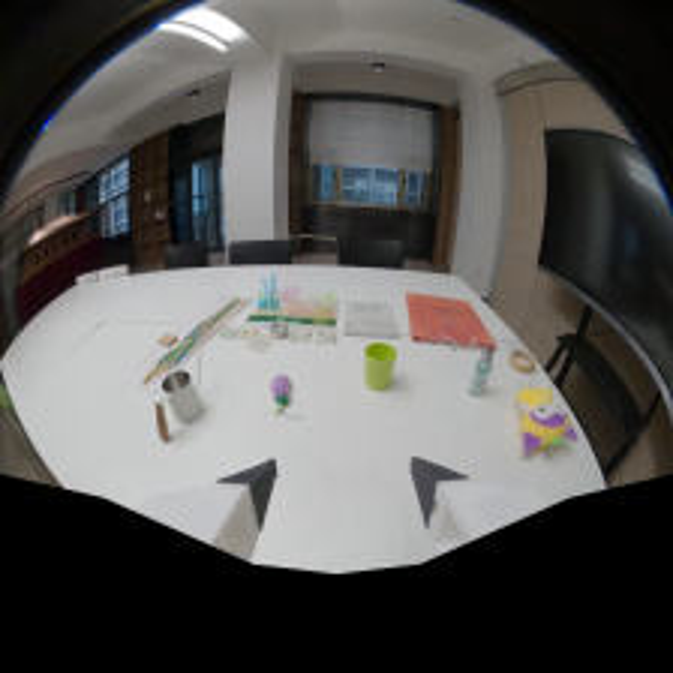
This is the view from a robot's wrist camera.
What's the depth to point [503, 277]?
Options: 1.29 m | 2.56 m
2.56 m
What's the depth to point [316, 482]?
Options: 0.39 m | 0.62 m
0.39 m
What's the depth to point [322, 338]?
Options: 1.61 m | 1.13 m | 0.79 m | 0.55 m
0.79 m
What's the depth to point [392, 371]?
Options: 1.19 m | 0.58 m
0.58 m
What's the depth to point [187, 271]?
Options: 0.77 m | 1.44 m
1.44 m
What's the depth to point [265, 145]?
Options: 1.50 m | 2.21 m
2.21 m
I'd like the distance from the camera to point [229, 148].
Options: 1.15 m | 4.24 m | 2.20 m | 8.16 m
2.20 m
